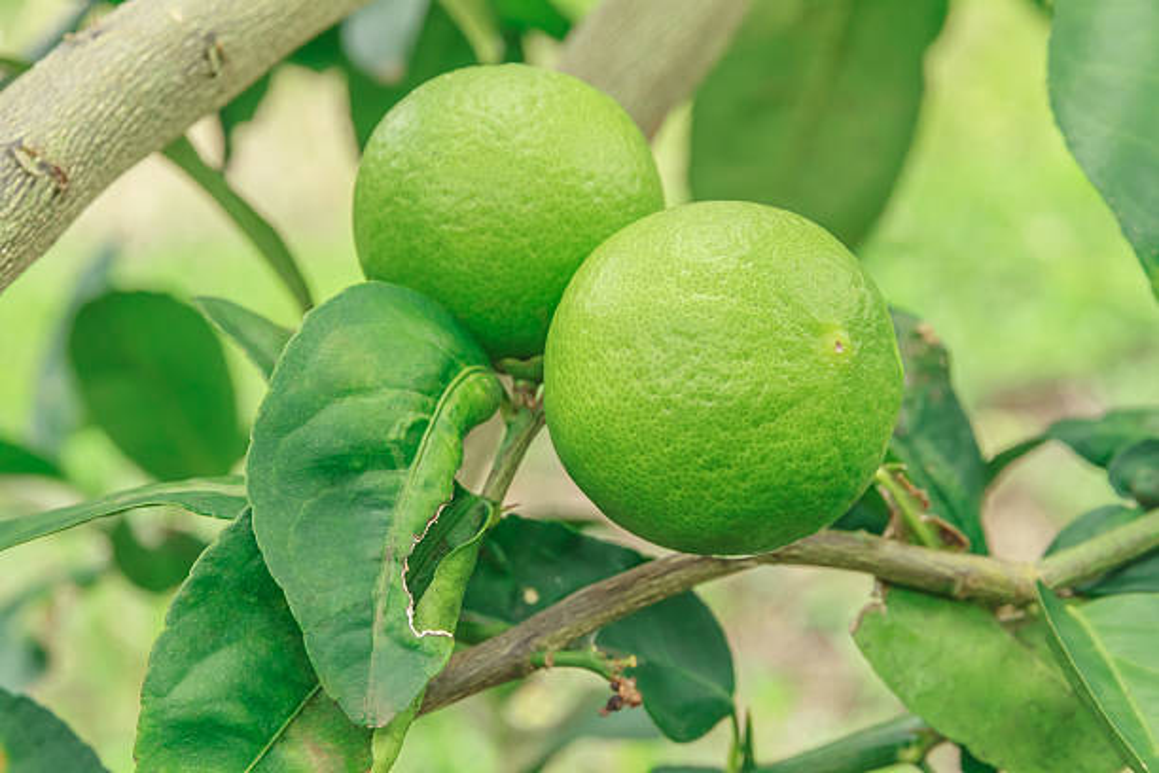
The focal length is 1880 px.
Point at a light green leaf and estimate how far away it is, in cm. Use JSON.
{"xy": [366, 484], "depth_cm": 27.4}
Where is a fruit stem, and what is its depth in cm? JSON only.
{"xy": [514, 440], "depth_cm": 30.2}
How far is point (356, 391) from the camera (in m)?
0.28
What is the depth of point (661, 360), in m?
0.28
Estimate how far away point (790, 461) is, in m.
0.28
